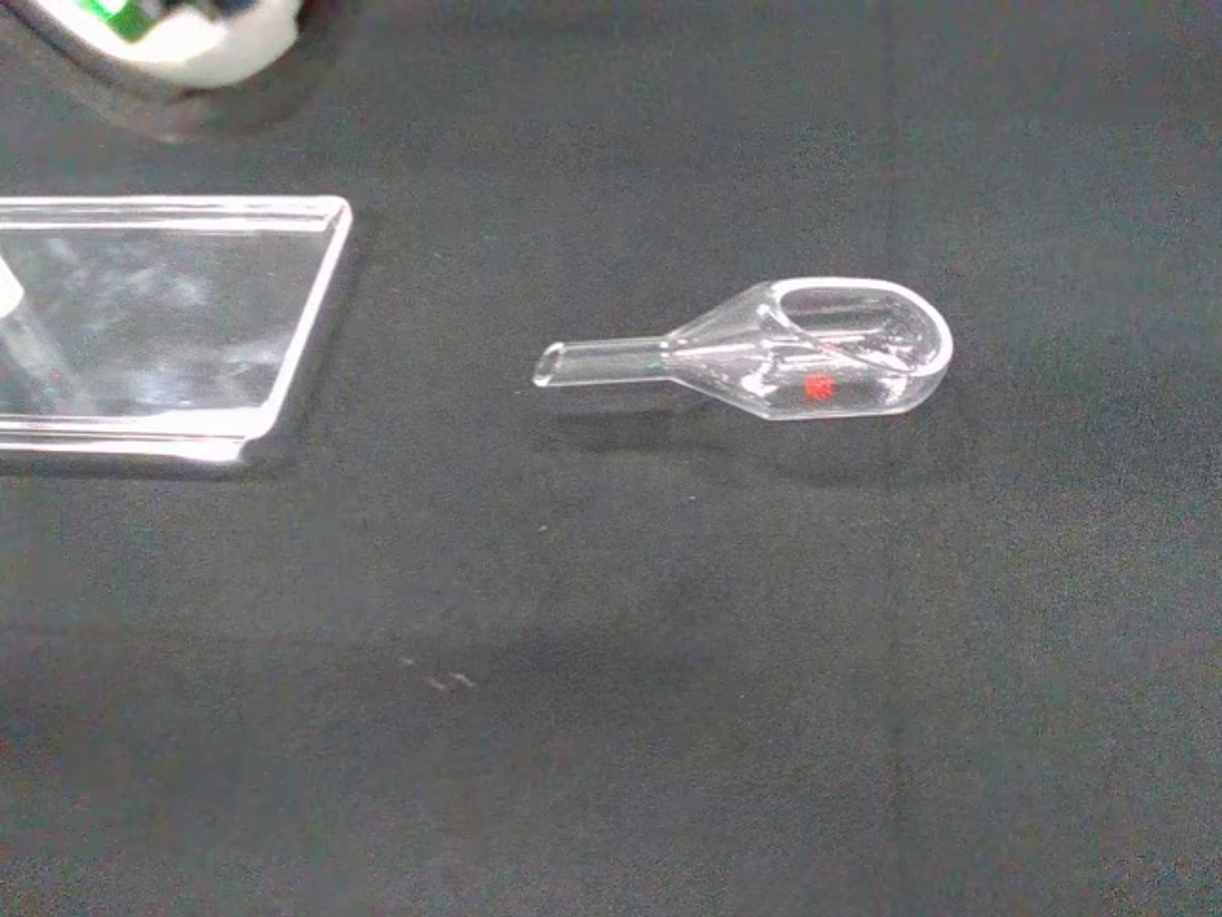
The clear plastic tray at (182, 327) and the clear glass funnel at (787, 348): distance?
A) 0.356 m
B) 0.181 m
B) 0.181 m
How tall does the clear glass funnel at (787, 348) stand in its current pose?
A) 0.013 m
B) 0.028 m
B) 0.028 m
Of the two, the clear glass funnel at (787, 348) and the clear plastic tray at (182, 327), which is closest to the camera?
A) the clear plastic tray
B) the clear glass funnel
B) the clear glass funnel
